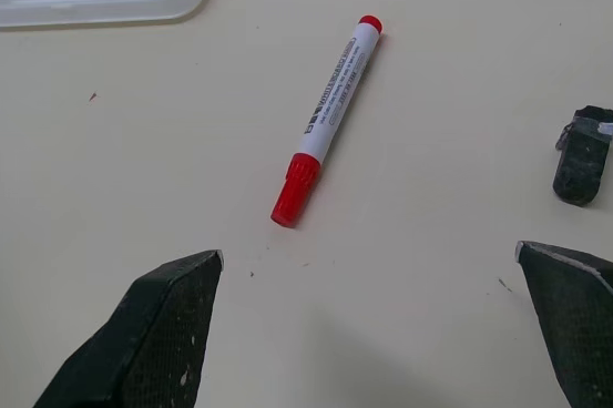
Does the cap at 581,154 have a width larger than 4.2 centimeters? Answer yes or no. No.
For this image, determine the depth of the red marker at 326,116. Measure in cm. Roughly 20.2 centimeters.
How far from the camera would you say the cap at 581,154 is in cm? Roughly 16.5 centimeters.
